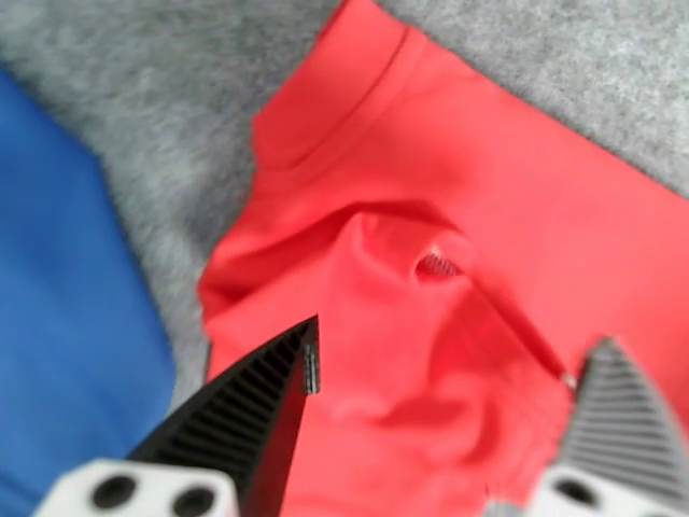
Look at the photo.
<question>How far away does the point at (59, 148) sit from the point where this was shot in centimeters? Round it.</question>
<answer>~16 cm</answer>
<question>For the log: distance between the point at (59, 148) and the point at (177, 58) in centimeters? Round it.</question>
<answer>~5 cm</answer>
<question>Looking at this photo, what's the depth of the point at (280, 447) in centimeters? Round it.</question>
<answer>~10 cm</answer>
